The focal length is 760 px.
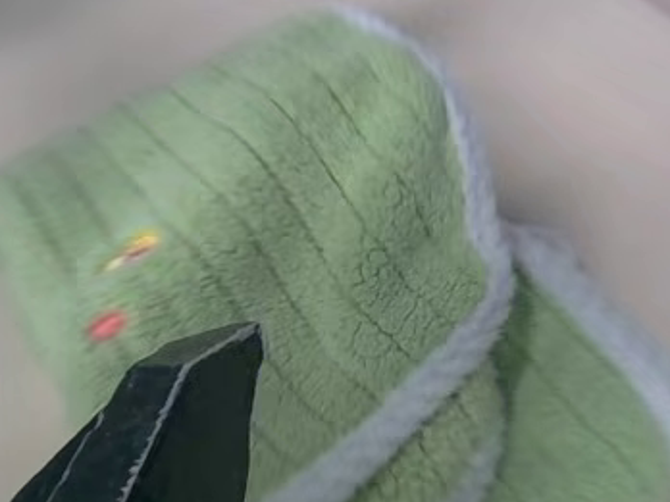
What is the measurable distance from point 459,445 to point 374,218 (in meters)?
0.05

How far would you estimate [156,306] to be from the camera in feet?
0.55

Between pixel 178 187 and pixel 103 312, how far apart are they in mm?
33

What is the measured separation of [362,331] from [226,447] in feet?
0.26

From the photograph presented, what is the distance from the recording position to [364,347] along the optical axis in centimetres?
16.4

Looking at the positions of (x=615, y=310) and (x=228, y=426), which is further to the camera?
(x=615, y=310)

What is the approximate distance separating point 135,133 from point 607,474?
0.460ft

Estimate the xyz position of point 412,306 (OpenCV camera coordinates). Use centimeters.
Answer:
(1.7, 1.2, 16.8)

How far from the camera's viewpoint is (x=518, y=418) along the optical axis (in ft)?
0.54

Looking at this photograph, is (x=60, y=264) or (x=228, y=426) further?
(x=60, y=264)

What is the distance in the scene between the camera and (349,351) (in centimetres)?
16.4

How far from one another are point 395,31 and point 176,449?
0.466 ft

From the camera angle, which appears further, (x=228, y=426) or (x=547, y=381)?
(x=547, y=381)

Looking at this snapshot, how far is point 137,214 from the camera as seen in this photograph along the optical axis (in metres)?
0.18

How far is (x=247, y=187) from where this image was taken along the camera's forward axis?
176 millimetres

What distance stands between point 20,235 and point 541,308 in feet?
0.42

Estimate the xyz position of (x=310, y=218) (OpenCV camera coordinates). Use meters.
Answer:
(-0.005, -0.007, 0.174)

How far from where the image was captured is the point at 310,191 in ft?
0.58

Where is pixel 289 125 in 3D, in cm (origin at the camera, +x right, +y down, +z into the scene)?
(-1.0, -2.9, 18.3)

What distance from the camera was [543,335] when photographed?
0.566ft

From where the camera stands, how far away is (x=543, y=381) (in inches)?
6.62
